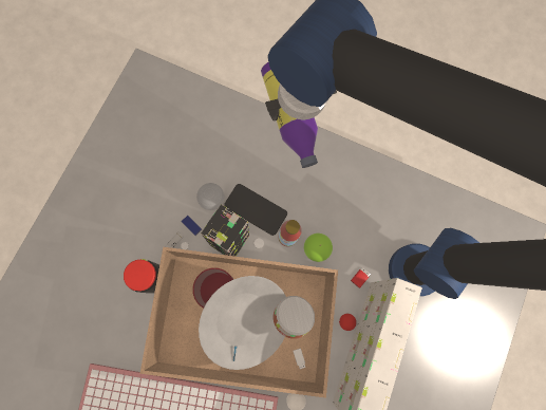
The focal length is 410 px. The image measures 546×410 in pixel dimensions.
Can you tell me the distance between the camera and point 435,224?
3.422ft

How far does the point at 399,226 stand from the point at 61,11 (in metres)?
2.07

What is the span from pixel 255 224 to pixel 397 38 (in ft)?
5.37

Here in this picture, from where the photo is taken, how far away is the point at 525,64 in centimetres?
217.7

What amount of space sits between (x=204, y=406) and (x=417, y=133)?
165.3cm

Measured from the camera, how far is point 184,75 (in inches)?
43.73

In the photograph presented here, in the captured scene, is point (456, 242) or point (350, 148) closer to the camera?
point (456, 242)

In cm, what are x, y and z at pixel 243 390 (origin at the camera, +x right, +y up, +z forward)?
(-6.8, -42.6, 93.4)

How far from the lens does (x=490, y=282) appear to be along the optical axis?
2.210ft

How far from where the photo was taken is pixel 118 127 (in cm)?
107.0

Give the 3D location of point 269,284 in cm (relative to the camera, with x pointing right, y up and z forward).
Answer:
(-0.7, -17.2, 88.4)

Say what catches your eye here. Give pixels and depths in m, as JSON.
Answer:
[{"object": "box", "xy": [376, 354], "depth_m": 0.779}, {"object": "can", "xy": [294, 317], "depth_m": 0.852}, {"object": "ball", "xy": [210, 197], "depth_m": 0.969}, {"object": "jar", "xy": [142, 276], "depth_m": 0.864}]

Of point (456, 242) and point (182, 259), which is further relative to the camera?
point (182, 259)

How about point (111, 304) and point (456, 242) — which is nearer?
point (456, 242)

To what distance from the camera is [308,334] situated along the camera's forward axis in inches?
38.03

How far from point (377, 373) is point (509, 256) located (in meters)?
0.33

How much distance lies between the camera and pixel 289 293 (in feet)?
3.24

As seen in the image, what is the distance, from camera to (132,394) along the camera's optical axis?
91.0 cm
